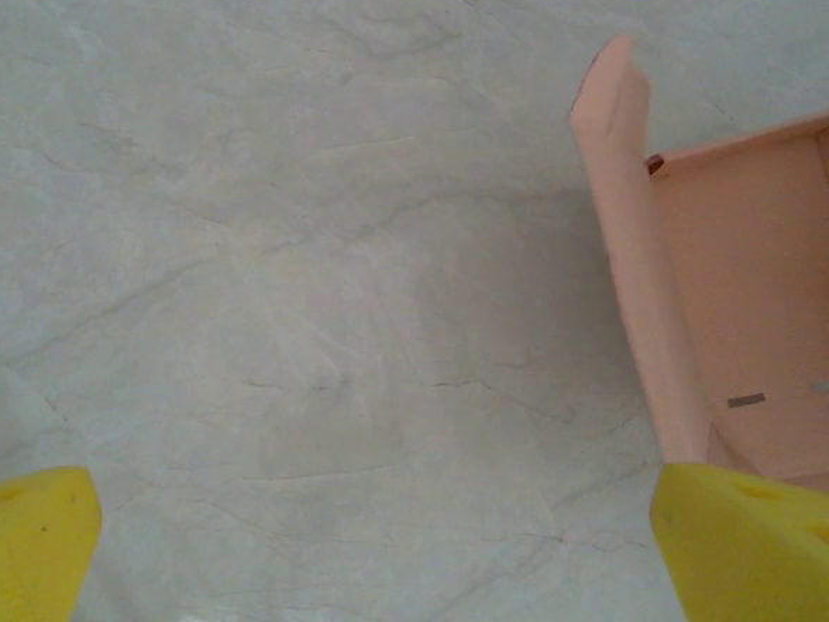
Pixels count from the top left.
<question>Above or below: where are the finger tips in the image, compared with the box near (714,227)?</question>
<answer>In the image, the finger tips are below the box near (714,227).</answer>
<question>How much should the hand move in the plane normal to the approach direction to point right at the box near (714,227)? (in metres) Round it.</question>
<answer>Move the gripper 0.21m to the right and 0.04m down.</answer>
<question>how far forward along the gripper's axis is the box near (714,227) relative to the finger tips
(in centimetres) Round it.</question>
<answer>Approximately 24cm.</answer>
